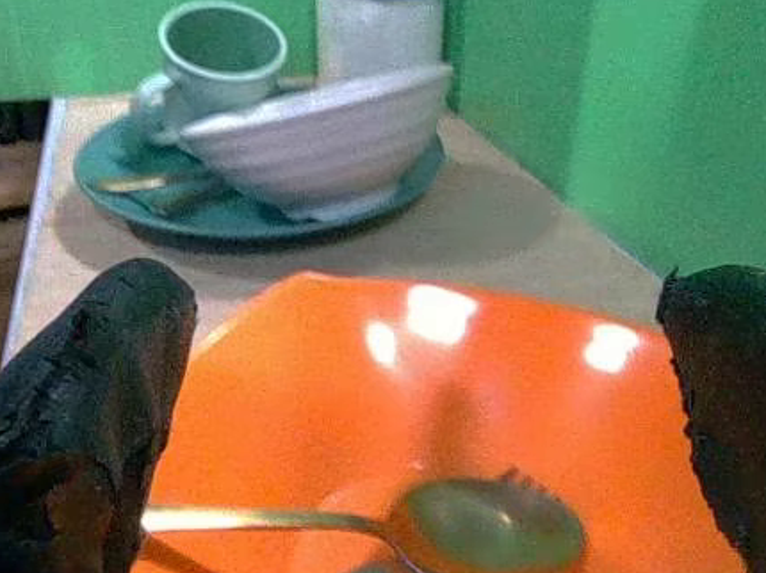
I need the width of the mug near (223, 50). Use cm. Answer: Around 10.2 centimeters across.
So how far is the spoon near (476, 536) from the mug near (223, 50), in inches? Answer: Straight line: 14.1 inches.
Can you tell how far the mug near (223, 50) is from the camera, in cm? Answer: It's 46.7 centimeters away.
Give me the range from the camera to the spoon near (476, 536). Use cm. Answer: Roughly 20.9 centimeters from the viewpoint.
